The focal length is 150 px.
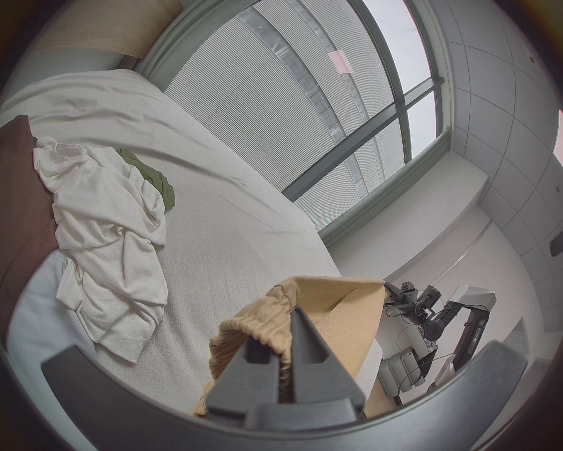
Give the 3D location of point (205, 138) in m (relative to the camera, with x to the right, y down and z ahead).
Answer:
(-0.392, -0.452, 0.672)

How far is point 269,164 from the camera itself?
50.79 inches

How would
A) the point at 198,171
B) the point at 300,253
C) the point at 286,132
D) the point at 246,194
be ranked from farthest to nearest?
the point at 286,132 > the point at 300,253 > the point at 246,194 > the point at 198,171

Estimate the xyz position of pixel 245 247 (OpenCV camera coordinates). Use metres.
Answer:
(-0.097, 0.059, 0.405)

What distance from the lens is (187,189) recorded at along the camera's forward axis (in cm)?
34.4

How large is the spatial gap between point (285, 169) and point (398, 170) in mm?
1608

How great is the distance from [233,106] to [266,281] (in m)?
1.142

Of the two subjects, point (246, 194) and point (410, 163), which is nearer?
point (246, 194)

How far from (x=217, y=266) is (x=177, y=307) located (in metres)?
0.120

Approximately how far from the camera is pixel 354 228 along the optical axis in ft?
6.454

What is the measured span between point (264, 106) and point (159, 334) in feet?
4.267

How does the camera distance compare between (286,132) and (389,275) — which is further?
(389,275)

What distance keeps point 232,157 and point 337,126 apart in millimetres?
1027

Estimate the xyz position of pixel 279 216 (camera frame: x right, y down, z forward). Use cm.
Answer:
(-1.1, -5.0, 81.0)

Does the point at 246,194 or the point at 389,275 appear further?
the point at 389,275

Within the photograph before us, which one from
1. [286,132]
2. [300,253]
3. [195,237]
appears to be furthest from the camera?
[286,132]

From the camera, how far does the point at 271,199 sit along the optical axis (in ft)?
3.011

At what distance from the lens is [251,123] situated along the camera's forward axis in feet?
3.280

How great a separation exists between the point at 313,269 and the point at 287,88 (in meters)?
1.251

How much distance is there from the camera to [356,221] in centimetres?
188.8

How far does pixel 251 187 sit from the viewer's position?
754mm

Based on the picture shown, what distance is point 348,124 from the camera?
3.977ft

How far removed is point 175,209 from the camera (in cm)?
28.0
